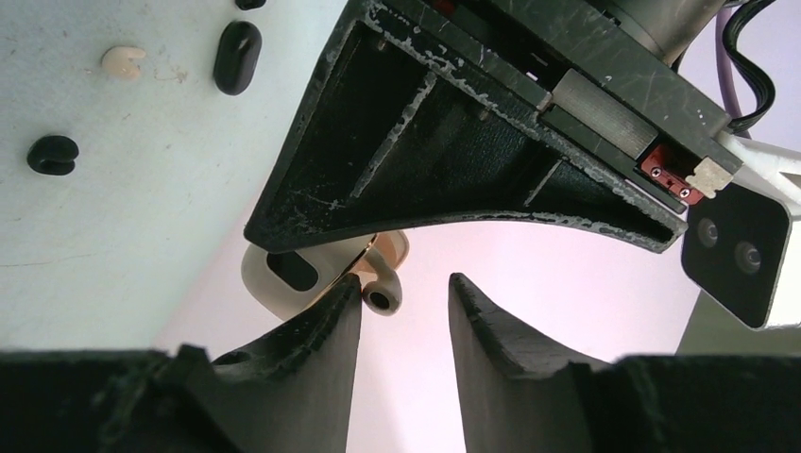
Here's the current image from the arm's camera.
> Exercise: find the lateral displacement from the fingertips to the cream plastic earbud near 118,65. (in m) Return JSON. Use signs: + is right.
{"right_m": -0.169}
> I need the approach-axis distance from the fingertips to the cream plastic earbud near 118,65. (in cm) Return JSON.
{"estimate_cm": 14.5}
